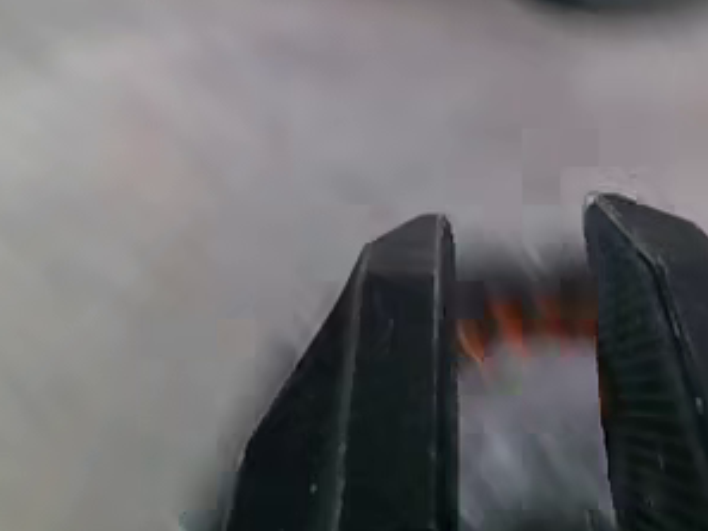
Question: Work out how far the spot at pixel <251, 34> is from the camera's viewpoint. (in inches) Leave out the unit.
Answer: 8.9

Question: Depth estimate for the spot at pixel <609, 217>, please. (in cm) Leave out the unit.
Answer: 8.7

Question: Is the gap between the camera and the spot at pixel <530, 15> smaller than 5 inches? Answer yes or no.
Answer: no

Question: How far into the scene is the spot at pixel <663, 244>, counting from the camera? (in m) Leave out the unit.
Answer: 0.078

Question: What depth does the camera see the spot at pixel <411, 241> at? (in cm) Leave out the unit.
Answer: 8.4

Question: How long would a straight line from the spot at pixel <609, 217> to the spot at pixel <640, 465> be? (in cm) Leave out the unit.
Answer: 2.4

